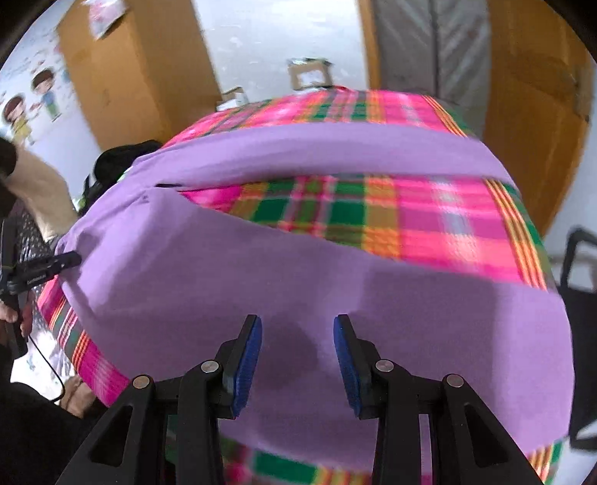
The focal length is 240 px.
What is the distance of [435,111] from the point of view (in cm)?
38.5

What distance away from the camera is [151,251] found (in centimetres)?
21.9

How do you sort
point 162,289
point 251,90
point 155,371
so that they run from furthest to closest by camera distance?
point 251,90
point 162,289
point 155,371

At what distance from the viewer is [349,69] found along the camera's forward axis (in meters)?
1.07

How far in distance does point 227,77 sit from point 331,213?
158.9 cm

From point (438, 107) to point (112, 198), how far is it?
0.72 m

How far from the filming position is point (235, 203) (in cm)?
25.5

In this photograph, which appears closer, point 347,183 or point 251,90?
point 347,183

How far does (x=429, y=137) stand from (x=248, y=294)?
1.042ft

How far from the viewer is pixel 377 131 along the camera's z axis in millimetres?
307

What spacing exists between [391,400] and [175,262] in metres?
0.21

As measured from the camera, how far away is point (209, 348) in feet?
0.45

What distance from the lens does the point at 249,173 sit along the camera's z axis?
0.917 feet

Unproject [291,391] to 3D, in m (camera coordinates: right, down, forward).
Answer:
(-0.004, 0.082, 0.113)

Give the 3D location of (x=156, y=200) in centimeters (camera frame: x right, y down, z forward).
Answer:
(-18.6, -5.8, 26.8)

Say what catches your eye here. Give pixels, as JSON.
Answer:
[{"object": "black chair", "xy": [586, 303]}]

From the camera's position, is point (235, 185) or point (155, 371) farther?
point (235, 185)

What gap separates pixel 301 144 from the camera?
11.89 inches
